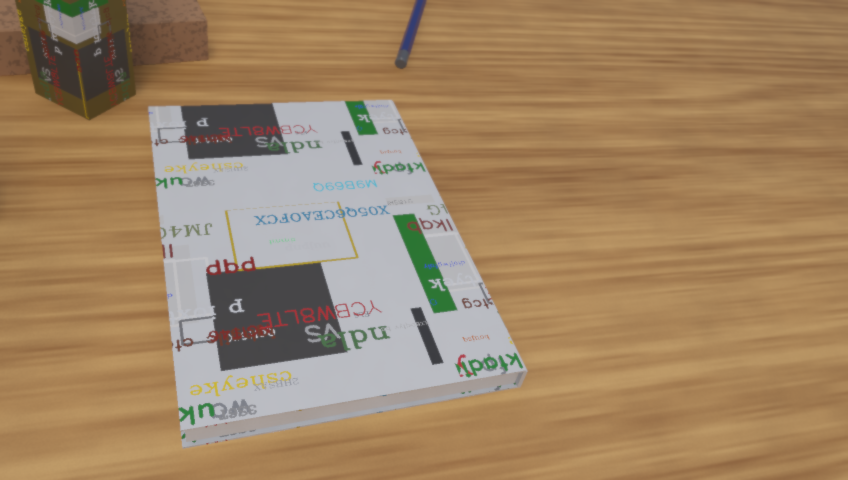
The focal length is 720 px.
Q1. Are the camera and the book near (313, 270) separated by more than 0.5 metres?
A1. nope

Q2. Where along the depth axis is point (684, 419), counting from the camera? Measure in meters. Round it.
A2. 0.33

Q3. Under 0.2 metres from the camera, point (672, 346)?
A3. nope

